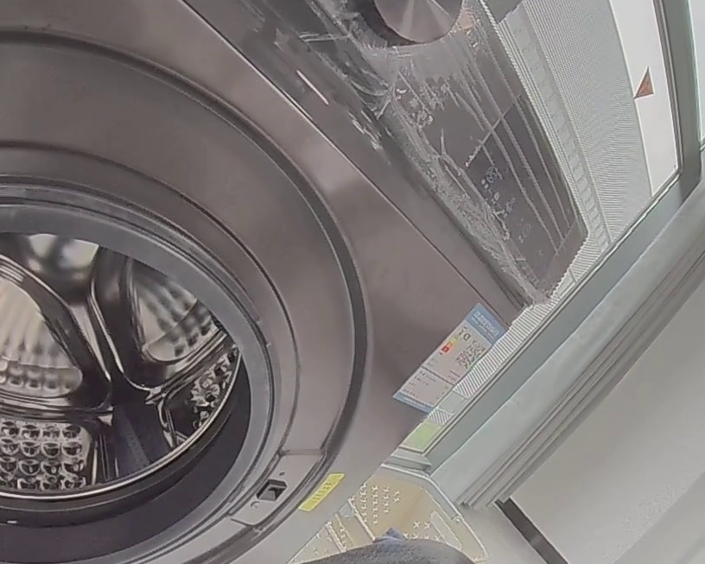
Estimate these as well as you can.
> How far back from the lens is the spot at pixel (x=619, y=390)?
210.0 centimetres.
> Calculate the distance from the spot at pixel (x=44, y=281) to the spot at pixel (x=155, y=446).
About 23.4 centimetres apart.
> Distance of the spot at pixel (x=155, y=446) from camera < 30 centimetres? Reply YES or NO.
NO
